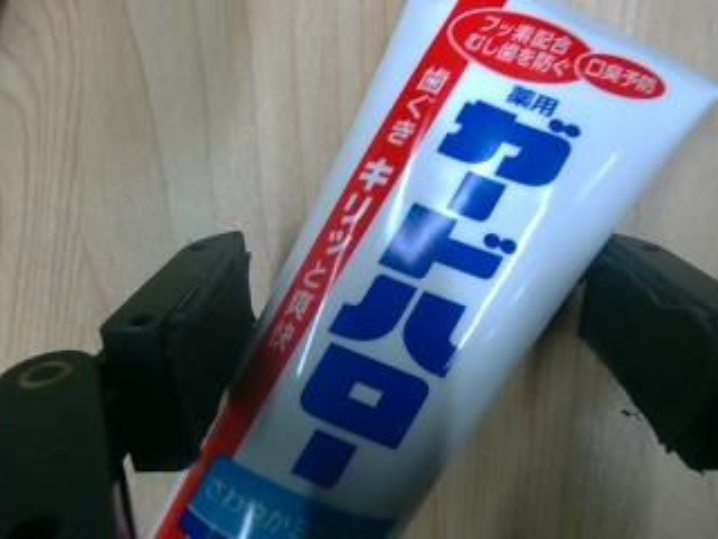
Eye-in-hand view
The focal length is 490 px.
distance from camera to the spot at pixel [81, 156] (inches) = 4.6
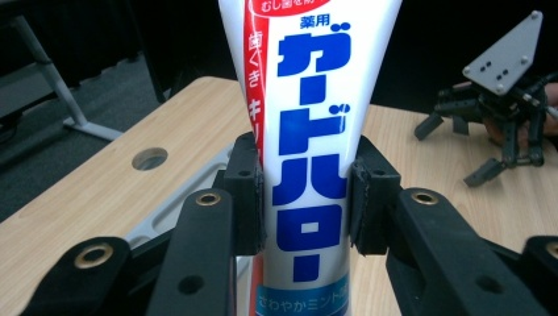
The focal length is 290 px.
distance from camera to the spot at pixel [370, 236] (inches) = 3.3
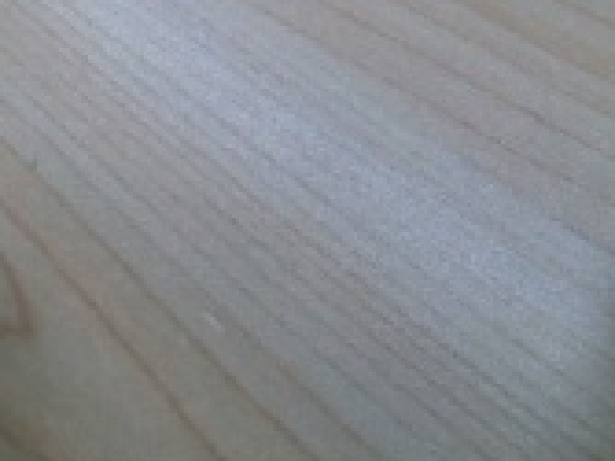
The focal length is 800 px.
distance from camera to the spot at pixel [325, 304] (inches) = 4.0
